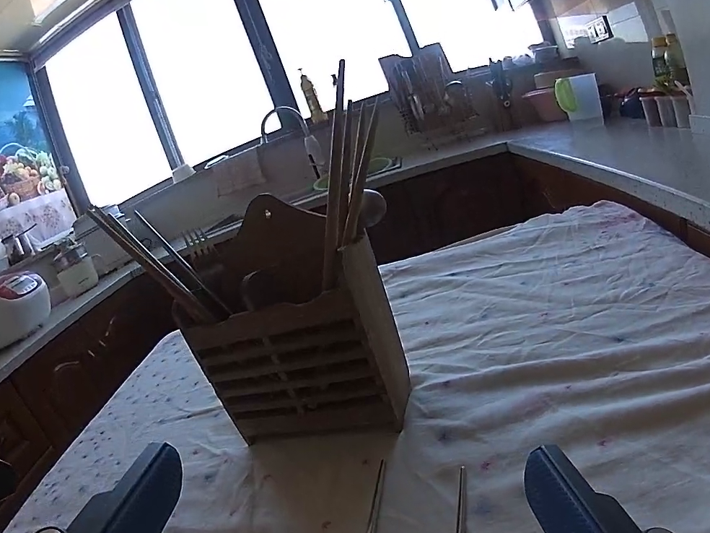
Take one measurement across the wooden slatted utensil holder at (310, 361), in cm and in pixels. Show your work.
Actual span ≈ 18.6 cm
Edge pixels: (248, 208), (323, 432)
Apparent span = √((323 - 248)² + (432 - 208)²) = 236 px
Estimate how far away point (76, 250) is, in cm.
151.2
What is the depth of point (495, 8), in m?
1.452
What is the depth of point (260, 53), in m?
1.814
